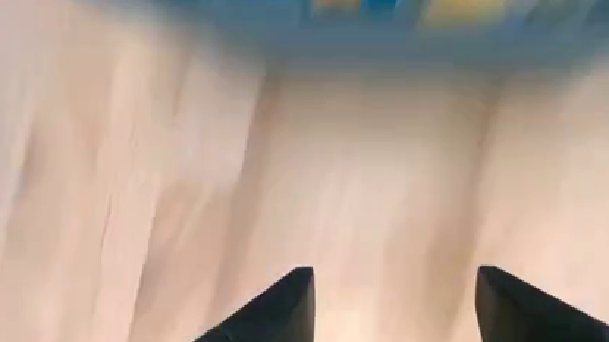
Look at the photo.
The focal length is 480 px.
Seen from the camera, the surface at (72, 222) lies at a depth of 12.3 inches.
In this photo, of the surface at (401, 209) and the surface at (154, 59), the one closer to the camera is the surface at (401, 209).
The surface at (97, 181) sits 12.5 inches from the camera.
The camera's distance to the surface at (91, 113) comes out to 12.9 inches.
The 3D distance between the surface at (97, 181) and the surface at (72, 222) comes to 1.2 inches.
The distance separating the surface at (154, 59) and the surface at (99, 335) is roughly 6.9 inches.
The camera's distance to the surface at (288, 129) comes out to 11.8 inches.
